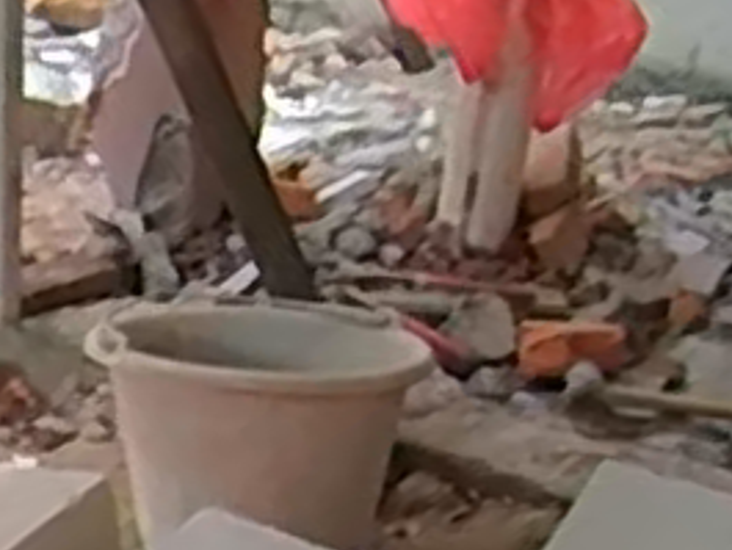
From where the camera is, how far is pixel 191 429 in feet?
3.575

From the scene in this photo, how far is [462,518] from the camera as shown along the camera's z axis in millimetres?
1269

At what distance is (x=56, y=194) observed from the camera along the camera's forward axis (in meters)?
1.943

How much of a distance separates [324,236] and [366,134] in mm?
535

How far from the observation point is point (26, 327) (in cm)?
150.1

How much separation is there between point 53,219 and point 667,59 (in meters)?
1.192

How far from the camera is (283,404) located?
43.45 inches

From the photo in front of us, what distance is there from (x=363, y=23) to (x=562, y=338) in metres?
1.345

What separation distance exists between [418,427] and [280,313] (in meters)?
0.192

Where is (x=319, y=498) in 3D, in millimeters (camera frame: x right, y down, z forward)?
(-32, 154, 1123)

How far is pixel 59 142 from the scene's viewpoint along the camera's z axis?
81.20 inches

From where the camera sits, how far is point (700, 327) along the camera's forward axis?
1.657 m

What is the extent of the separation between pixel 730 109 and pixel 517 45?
956 millimetres

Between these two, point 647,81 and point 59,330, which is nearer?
point 59,330

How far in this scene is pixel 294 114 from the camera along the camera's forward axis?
2.391 metres

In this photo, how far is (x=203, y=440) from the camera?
109.5cm

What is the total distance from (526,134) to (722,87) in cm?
95.5

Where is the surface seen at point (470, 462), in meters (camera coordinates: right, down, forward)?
(0.085, 0.152, 1.319)

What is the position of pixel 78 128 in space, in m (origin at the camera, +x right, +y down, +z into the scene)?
(-0.358, -0.182, 2.050)
